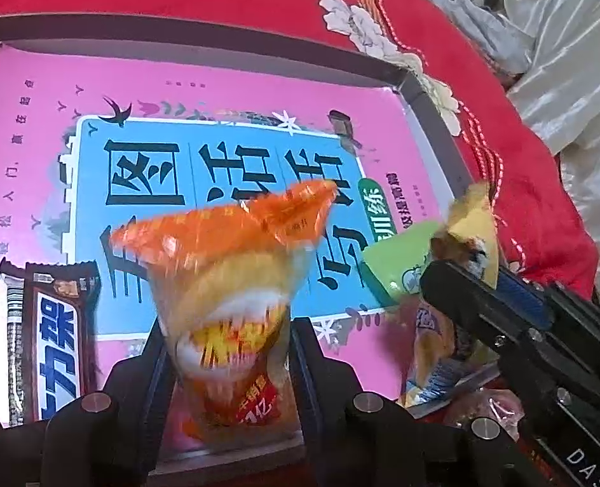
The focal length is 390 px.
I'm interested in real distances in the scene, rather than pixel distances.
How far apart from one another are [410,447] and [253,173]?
163 millimetres

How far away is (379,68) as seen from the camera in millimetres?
274

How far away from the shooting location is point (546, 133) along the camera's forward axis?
1193 millimetres

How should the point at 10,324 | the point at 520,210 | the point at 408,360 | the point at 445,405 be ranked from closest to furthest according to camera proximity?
the point at 10,324
the point at 445,405
the point at 408,360
the point at 520,210

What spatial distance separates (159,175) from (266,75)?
0.112m

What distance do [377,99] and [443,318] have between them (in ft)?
0.615

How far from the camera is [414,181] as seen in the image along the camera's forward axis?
0.261 m

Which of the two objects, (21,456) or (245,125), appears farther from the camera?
(245,125)

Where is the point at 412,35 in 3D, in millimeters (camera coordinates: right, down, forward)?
(144, -246, 413)

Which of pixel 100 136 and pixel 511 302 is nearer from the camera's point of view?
pixel 511 302

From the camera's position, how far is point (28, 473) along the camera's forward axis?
0.182ft

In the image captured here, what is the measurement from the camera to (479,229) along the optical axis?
13.5 cm

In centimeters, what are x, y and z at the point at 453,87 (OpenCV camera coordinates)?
(16.8, -16.1, 37.1)

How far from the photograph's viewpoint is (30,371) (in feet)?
0.338

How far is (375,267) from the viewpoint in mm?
203

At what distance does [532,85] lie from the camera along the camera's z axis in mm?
1174

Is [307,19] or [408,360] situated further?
[307,19]

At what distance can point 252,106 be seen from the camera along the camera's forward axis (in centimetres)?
22.6

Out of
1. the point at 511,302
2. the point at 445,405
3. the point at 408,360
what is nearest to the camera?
the point at 511,302

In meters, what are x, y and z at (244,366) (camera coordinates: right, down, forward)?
(-0.013, 0.030, 0.093)

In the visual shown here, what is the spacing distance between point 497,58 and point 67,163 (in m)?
1.430

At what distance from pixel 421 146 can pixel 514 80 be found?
4.240 ft
